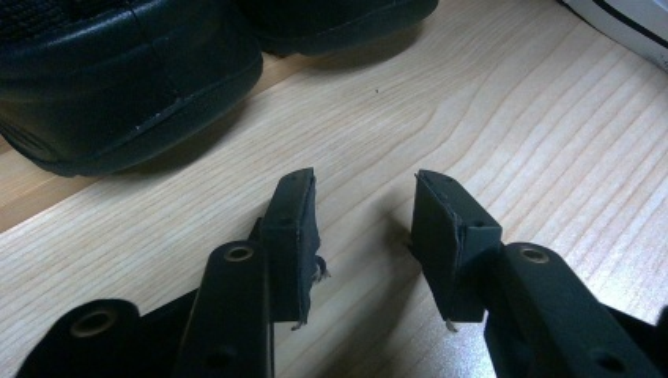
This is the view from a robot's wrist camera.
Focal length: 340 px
What distance is the spot at (x=227, y=191) from the camera at? -> 0.12 m
Tell me the distance from the camera to the spot at (x=363, y=246). -> 0.11 m
So how far is the spot at (x=616, y=87) from the spot at (x=246, y=123)? -> 0.16 m
Find the distance between the spot at (x=345, y=87) and the spot at (x=471, y=134). -> 0.05 m
